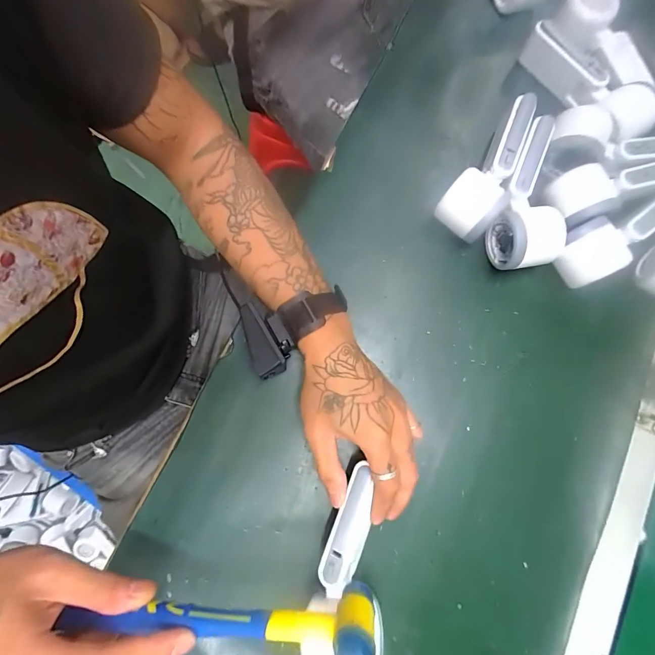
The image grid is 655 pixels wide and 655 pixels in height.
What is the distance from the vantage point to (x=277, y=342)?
32.7cm

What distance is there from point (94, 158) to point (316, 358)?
0.228 m

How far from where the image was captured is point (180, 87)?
287mm

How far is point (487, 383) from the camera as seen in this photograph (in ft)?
1.201

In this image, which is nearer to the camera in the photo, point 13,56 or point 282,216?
point 13,56

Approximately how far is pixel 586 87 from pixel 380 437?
0.431m

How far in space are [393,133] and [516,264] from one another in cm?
20.0

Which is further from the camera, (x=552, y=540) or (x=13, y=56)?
(x=552, y=540)

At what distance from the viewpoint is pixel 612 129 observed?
1.199 ft

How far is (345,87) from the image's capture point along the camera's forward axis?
547mm

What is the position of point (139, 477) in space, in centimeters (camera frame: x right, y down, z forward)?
(-24.6, 19.6, 47.0)

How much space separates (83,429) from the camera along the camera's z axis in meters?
0.397

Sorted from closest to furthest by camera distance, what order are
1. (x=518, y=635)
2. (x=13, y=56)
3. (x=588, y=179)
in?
(x=13, y=56) < (x=518, y=635) < (x=588, y=179)

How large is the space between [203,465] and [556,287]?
39.8 cm

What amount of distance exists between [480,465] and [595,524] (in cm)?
11.2

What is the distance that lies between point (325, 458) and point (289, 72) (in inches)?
22.39

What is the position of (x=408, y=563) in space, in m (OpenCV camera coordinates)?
(0.076, 0.221, 0.336)

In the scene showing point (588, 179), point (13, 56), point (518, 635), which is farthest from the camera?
point (588, 179)

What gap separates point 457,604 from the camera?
1.079ft

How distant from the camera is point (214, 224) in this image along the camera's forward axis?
0.330 m

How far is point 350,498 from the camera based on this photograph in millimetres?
306

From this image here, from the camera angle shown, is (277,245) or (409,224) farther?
(409,224)

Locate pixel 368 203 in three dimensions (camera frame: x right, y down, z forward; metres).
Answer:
(0.046, -0.137, 0.399)
